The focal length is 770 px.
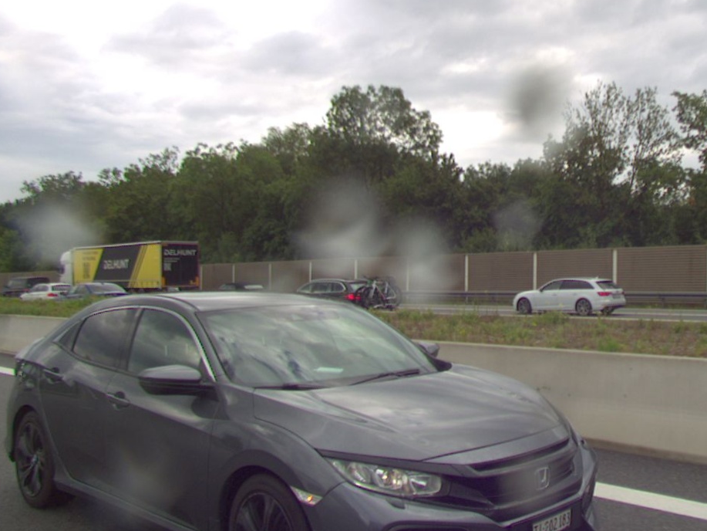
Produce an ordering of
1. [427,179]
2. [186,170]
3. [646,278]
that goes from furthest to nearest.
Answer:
[186,170] → [427,179] → [646,278]

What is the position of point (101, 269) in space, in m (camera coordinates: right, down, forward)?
(-17.38, 0.32, 57.64)

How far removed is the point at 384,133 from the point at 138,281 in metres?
19.9

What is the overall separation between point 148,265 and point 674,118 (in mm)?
33781

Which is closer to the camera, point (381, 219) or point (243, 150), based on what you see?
point (381, 219)

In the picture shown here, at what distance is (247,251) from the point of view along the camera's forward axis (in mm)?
67154

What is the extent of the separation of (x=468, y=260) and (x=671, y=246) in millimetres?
12601

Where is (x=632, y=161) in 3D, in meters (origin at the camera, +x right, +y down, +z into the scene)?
(16.34, -5.96, 43.37)

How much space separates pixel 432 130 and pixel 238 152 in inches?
878

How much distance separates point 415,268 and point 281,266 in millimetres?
14147

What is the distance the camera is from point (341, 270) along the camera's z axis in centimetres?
5318

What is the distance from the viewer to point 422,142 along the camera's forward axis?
6062cm

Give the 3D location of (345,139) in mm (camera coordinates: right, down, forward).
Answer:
(-516, -9552, 61071)

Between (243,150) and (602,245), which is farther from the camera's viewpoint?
(243,150)

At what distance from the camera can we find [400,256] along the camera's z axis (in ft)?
171

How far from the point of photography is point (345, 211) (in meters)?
61.7

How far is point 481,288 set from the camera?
4328 cm

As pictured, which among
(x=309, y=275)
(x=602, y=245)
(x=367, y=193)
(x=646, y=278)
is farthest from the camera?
(x=367, y=193)

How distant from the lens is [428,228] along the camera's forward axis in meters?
52.1

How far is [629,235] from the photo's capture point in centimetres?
4494

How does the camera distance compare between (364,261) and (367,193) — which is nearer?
(364,261)

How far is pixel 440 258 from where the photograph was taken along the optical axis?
49865 mm

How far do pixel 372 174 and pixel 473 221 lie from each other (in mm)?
11054
